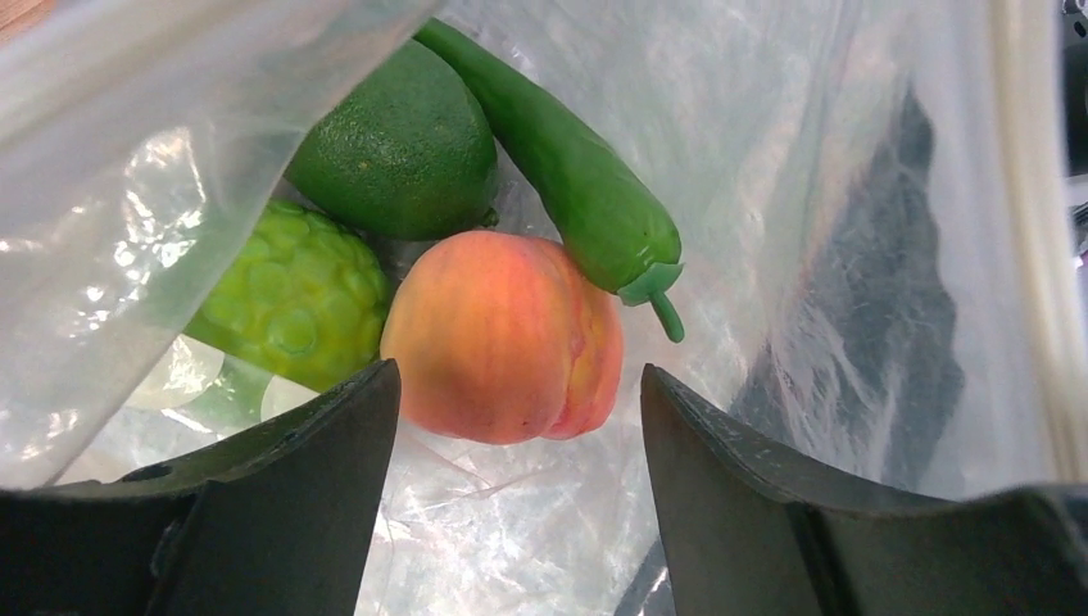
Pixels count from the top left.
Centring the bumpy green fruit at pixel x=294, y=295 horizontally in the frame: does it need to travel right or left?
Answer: right
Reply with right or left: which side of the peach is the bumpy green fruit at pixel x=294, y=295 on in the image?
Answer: left
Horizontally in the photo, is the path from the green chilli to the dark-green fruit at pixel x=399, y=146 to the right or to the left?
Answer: left
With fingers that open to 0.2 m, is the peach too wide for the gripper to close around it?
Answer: No
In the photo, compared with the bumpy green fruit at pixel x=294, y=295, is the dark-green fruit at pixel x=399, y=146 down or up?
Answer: up
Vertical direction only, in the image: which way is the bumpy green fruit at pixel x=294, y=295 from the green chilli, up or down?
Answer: down
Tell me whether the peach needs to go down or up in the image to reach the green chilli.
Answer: up
